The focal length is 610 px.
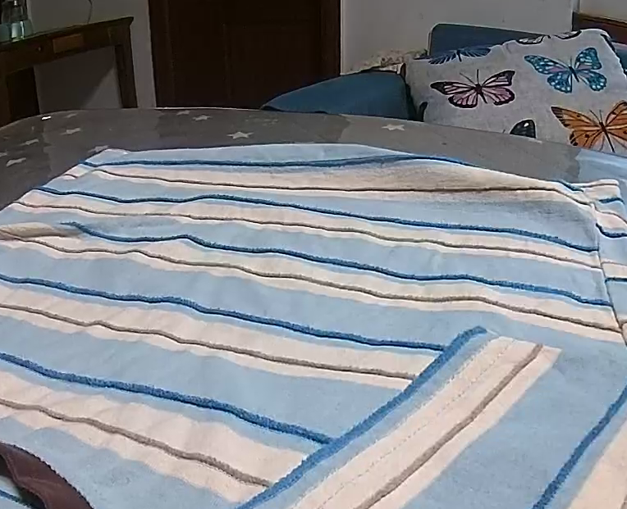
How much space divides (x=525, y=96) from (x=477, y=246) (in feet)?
4.259

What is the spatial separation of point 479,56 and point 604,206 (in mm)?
1369

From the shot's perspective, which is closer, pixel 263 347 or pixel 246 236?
pixel 263 347

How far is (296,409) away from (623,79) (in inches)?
62.89

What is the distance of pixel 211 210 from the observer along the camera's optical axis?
0.385 meters

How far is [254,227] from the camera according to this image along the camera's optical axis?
0.355 metres

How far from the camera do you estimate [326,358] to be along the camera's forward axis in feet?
0.746

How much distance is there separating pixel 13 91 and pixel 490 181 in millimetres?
3041

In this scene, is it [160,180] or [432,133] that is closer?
[160,180]

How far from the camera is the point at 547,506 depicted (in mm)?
146

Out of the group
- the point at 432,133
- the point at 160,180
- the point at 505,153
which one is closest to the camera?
the point at 160,180

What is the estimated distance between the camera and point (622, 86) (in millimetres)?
1442

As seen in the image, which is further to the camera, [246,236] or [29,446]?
[246,236]

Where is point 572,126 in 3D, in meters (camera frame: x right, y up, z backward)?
(0.629, 0.345, -1.409)

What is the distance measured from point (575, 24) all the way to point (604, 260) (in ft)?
6.234

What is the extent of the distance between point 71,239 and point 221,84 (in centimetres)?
241.7

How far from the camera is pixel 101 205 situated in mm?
410

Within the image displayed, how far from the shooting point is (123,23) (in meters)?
2.456

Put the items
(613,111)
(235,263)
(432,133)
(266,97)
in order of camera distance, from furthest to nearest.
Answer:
(266,97) → (613,111) → (432,133) → (235,263)

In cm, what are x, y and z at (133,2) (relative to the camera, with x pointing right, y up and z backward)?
(-78.6, 114.1, -245.6)

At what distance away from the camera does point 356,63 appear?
2.150 m

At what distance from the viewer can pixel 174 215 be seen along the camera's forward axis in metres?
0.382

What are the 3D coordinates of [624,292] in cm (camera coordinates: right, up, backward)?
(14.9, -1.3, -26.7)
